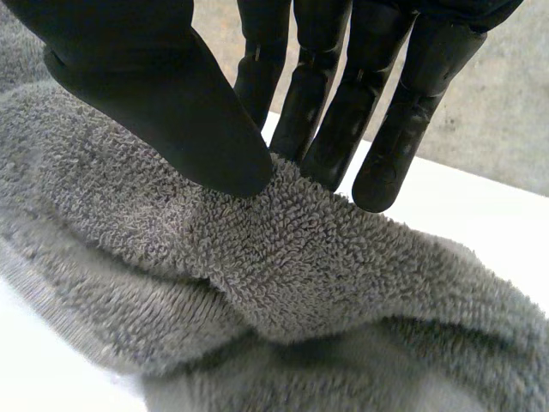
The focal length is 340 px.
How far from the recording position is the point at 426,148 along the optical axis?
62.6cm

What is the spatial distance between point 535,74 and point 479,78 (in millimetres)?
74

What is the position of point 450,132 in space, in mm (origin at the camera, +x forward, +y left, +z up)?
(598, -319, 126)

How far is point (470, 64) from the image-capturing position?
0.553 m

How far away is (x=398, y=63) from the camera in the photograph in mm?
606

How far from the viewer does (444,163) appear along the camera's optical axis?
0.618 m

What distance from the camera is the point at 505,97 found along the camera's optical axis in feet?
1.781

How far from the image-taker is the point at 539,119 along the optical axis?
0.529m

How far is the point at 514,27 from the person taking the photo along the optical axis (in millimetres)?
512

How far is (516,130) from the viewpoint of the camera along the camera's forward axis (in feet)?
1.798

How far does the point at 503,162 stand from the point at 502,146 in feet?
0.093

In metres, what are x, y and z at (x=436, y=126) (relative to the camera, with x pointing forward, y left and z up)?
(0.607, -0.298, 0.138)

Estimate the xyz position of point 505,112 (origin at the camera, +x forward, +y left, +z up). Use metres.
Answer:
(0.549, -0.384, 0.148)

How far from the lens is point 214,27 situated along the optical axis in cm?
78.8
